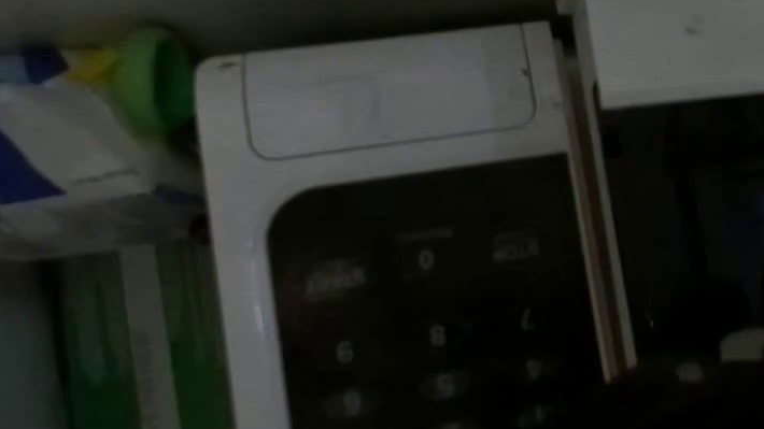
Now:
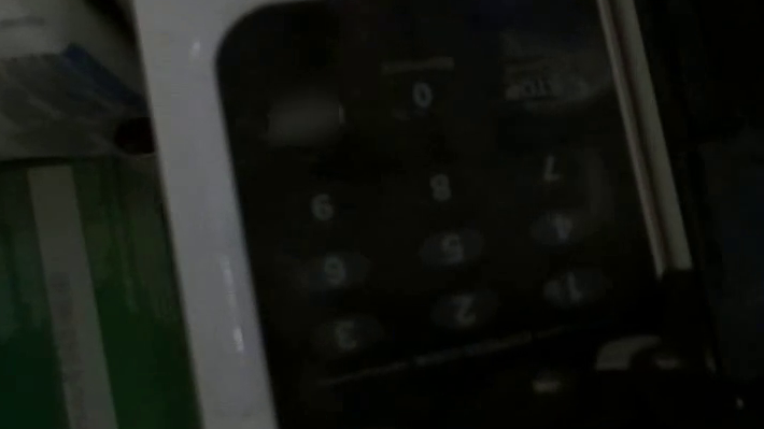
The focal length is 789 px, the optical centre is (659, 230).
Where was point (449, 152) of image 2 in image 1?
[445, 307]
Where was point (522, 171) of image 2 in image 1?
[503, 322]
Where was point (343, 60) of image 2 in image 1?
[365, 234]
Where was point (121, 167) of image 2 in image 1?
[193, 248]
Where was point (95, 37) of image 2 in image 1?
[176, 172]
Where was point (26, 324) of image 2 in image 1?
[113, 372]
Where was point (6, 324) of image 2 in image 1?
[98, 372]
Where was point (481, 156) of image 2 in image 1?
[470, 310]
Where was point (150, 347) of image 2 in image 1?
[212, 395]
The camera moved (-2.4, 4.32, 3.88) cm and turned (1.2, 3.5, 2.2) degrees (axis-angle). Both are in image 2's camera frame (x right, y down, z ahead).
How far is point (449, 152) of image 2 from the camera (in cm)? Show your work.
Match in image 1: (445, 307)
Lens distortion: small
With the camera's turn undone = (445, 307) rotated by (-1.2, -3.5, -2.2) degrees = (395, 335)
Shift in y = 335 - 152 = 183 px
Pixels from centre = 335 - 230 = 105 px
Depth = (focal length * move down - pixels from centre * move ahead) / shift = (789 * 4.32 - 105 * 3.88) / 183 = (3408.48 - 407.4) / 183 = 3001.08 / 183 = 16.4 cm
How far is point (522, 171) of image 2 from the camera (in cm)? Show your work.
Match in image 1: (503, 322)
Lens distortion: small
With the camera's turn undone = (503, 322) rotated by (-1.2, -3.5, -2.2) degrees = (456, 347)
Shift in y = 347 - 171 = 176 px
Pixels from centre = 347 - 230 = 117 px
Depth = (focal length * move down - pixels from centre * move ahead) / shift = (789 * 4.32 - 117 * 3.88) / 176 = (3408.48 - 453.96) / 176 = 2954.52 / 176 = 16.8 cm
